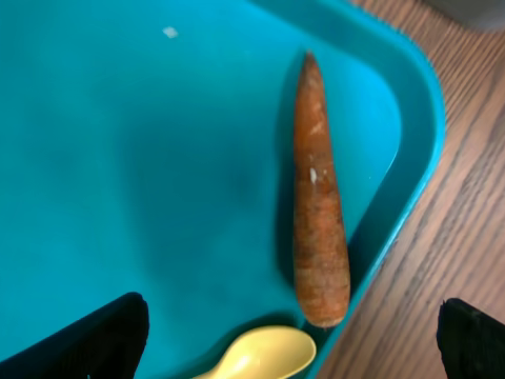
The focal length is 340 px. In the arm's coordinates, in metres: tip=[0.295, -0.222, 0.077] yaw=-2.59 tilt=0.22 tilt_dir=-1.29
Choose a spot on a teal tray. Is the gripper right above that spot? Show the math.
Teal tray: at (126, 121)
Spot straight below the gripper: (283, 218)
Gap right in the picture ≈ -0.072 m
Gap up in the picture ≈ 0.048 m
Picture right, in the arm's axes = (cos(yaw), sin(yaw)) = (cos(-2.59), sin(-2.59)) = (-0.852, -0.524)
Picture up, in the arm's axes = (-sin(yaw), cos(yaw)) = (0.524, -0.852)
Move = gap right * picture right + gap up * picture up = -0.072 * (-0.852, -0.524) + 0.048 * (0.524, -0.852) = (0.086, -0.003) m
Goal = tip + move = (0.295, -0.222) + (0.086, -0.003) = (0.381, -0.225) m
Length of the move = sqrt(0.086^2 + (-0.003)^2) = 0.086 m
Lined up (within 0.02 m)? 0.086 >= 0.02, so no
